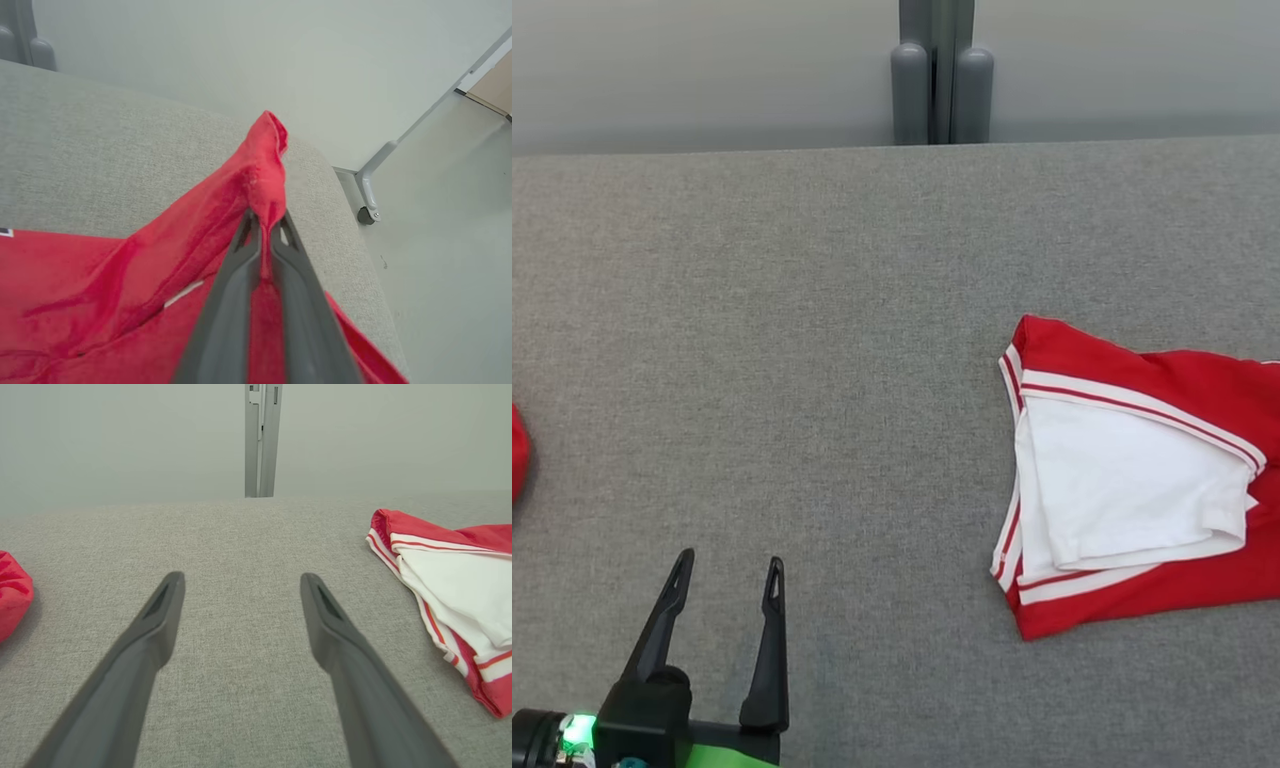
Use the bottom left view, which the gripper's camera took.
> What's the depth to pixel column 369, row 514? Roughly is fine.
roughly 406 mm
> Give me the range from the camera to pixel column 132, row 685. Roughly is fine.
roughly 65 mm
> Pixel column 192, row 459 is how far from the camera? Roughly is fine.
roughly 702 mm
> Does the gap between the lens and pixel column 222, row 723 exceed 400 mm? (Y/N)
N
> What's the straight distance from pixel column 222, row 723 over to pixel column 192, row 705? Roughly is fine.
roughly 22 mm
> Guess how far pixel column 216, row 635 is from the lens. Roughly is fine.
roughly 225 mm
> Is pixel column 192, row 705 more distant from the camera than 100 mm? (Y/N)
Y
